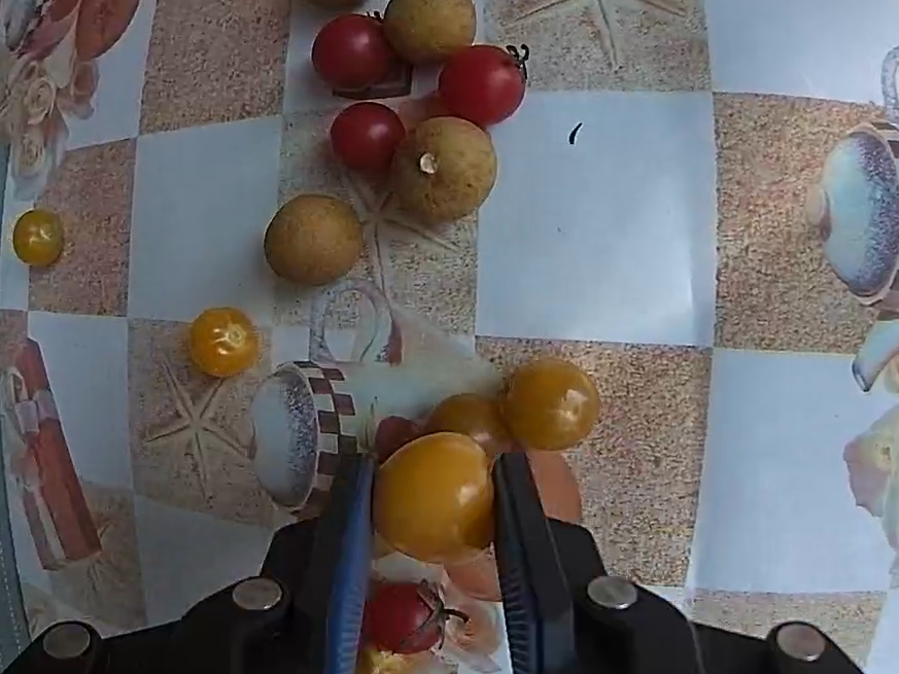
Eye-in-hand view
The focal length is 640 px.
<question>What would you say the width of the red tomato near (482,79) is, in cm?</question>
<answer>Roughly 2.1 centimeters.</answer>
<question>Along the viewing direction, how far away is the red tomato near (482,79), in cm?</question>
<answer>It's 14.9 centimeters away.</answer>
